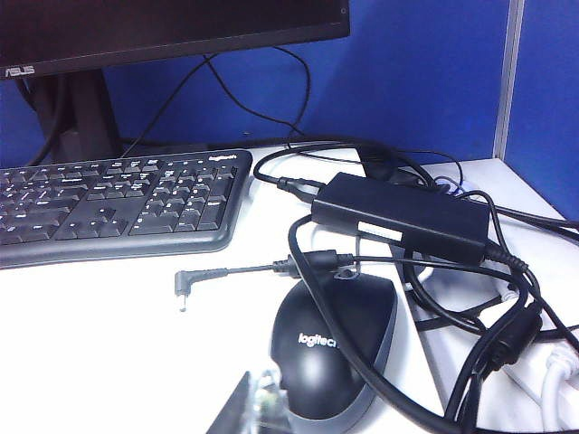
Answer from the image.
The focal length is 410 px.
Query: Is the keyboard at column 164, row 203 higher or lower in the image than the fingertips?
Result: In the image, the keyboard at column 164, row 203 appears higher than the fingertips.
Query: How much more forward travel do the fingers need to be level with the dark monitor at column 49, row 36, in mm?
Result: Around 336 mm forward.
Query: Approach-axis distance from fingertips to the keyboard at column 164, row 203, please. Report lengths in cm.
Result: 26 cm along the approach axis.
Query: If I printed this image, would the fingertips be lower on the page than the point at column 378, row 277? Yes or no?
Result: Yes.
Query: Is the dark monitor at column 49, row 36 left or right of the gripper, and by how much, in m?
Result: 0.22 m to the left, roughly.
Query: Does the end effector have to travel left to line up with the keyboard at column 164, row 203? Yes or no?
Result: yes
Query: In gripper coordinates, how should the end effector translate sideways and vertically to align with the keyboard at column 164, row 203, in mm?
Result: Shift 114 mm to the left and 103 mm down.
